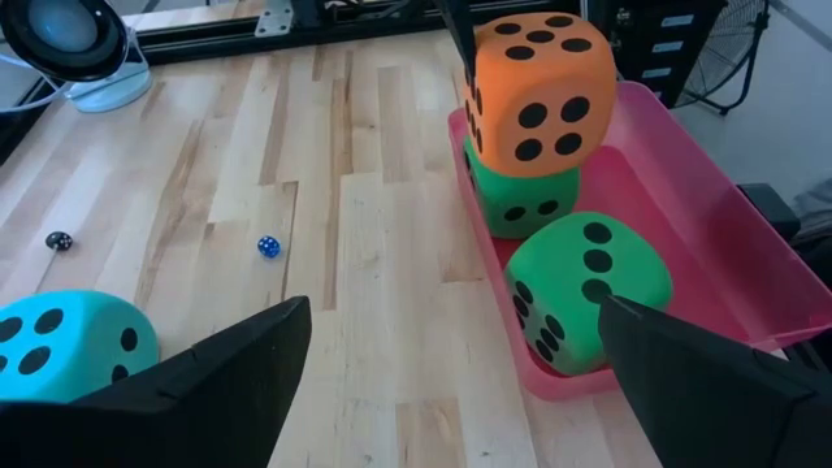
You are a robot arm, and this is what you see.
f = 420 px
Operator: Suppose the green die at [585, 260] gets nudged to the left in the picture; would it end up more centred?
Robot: yes
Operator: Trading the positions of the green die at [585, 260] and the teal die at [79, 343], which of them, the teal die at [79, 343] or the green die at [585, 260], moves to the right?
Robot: the teal die
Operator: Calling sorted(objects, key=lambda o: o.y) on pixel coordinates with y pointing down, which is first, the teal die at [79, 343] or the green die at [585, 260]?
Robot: the green die
